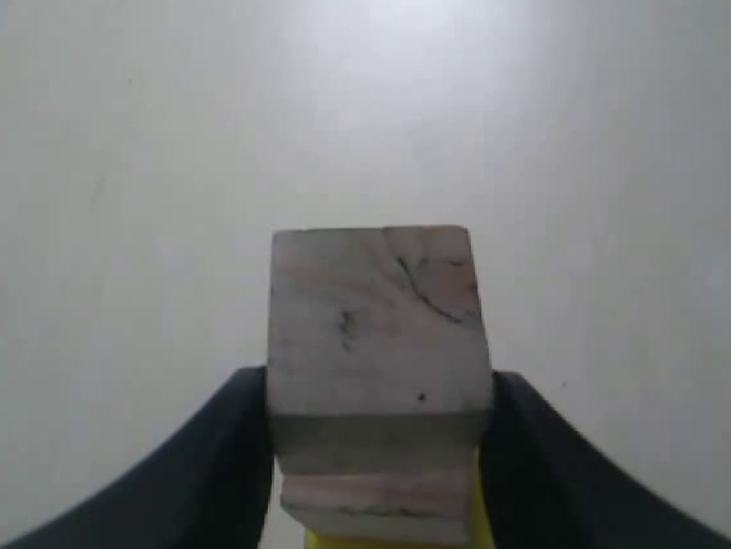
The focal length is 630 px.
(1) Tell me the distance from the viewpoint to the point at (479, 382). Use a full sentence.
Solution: In this image, the depth of the point at (479, 382) is roughly 10.6 cm.
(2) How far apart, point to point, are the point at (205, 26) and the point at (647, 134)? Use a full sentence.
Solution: Between the point at (205, 26) and the point at (647, 134), the distance is 39.4 cm.
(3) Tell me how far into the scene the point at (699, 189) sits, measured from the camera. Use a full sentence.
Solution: Looking through the camera, the point at (699, 189) is about 42.5 cm away.
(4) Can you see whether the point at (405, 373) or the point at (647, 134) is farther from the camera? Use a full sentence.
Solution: Out of the point at (405, 373) and the point at (647, 134), the one further from the camera is the point at (647, 134).
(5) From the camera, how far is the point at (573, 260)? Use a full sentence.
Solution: The camera depth at the point at (573, 260) is 41.0 cm.
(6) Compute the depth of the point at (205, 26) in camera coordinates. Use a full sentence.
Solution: The camera is separated from the point at (205, 26) by 58.3 cm.
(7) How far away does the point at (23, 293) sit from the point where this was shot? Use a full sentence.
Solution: The camera depth at the point at (23, 293) is 45.2 cm.
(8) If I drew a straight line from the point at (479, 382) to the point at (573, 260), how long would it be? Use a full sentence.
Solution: From the point at (479, 382) to the point at (573, 260) it is 32.6 cm.
